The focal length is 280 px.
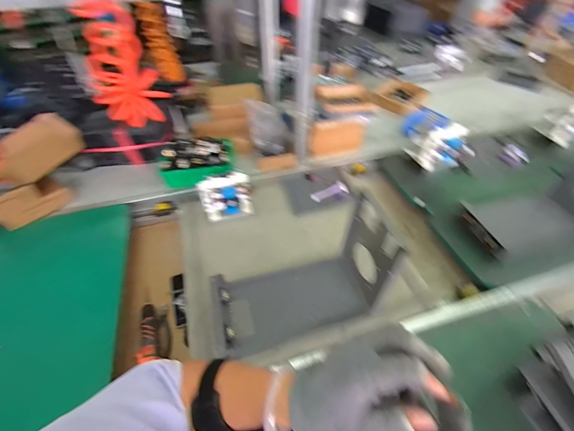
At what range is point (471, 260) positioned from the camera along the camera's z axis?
2.648 feet

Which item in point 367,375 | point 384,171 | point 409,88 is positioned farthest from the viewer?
point 409,88

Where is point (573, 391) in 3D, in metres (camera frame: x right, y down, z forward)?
(0.479, 0.294, 0.462)

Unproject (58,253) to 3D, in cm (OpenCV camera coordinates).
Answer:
(-64.3, 10.8, 78.2)

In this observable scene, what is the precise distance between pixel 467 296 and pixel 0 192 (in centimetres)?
125.3

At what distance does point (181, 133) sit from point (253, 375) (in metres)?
0.879

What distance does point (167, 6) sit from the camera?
3.200ft

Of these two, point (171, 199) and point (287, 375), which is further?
point (171, 199)

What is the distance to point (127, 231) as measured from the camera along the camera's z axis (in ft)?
2.884

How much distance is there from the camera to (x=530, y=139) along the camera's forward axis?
1122 millimetres

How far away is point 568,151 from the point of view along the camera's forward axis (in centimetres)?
104.5

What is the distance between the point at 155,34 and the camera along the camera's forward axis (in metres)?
1.038

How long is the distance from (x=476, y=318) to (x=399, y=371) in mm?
589

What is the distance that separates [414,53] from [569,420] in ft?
6.480

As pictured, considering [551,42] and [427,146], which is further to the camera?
[551,42]

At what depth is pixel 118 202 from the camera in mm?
894

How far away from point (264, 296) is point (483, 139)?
101.3 cm

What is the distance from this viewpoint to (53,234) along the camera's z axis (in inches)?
30.26

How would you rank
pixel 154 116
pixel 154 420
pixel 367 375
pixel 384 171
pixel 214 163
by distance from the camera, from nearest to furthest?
1. pixel 367 375
2. pixel 154 420
3. pixel 154 116
4. pixel 214 163
5. pixel 384 171

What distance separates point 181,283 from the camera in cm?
75.9

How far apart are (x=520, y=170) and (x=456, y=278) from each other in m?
0.550

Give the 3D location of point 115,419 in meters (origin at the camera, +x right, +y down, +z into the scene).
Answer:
(-0.146, 0.174, 0.237)

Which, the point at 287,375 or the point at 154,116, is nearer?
the point at 287,375
